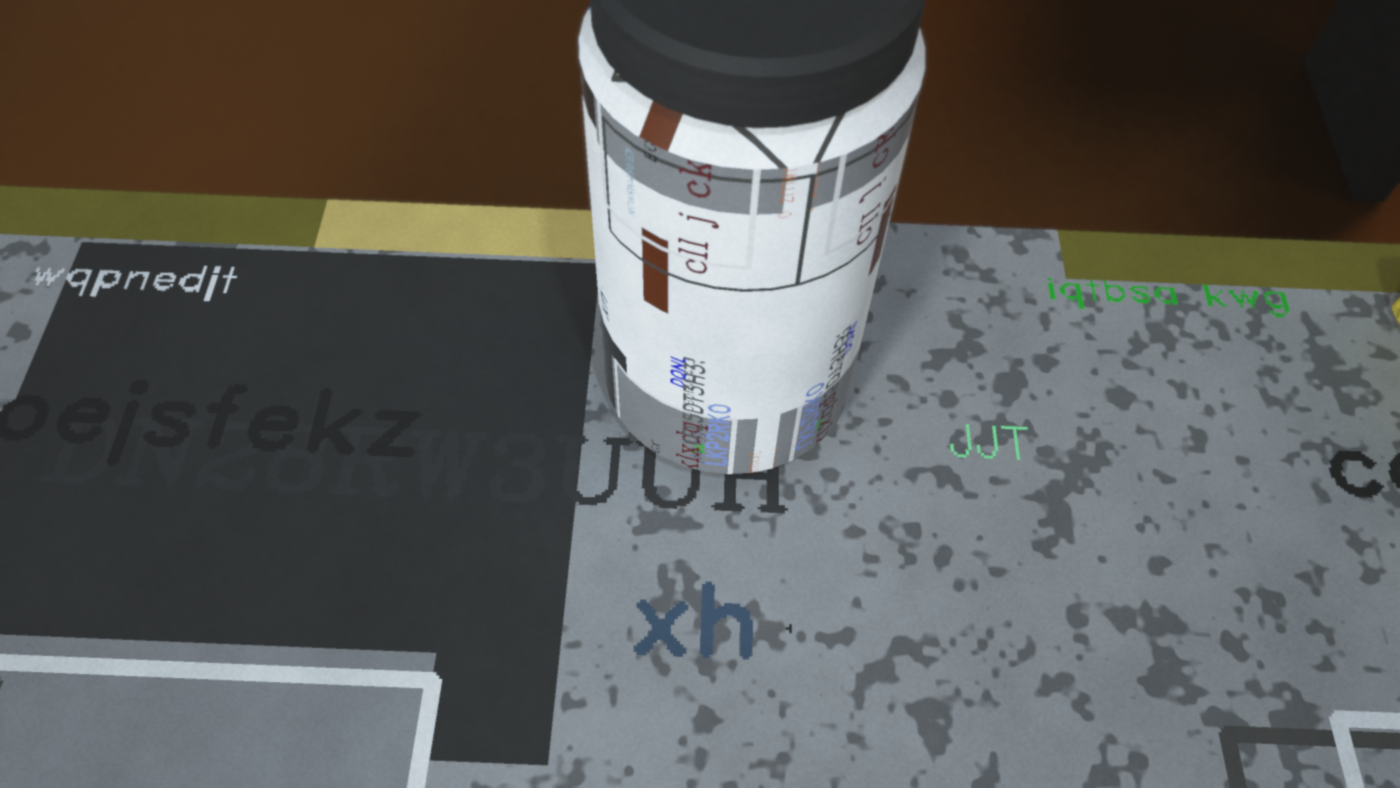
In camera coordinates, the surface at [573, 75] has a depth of 137 centimeters.
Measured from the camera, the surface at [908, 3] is 20 centimeters away.
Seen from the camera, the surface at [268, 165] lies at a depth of 128 centimeters.
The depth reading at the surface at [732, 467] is 29 centimeters.
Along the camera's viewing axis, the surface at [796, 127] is 20 centimeters out.
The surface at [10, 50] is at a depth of 137 centimeters.
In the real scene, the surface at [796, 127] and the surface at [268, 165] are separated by 120 centimeters, point to point.
